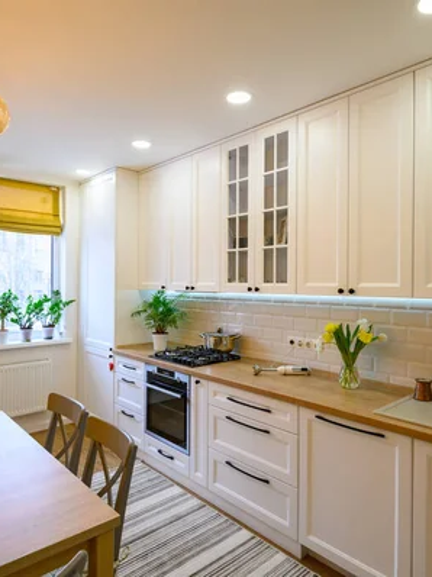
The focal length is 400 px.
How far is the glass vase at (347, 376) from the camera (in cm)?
223.4
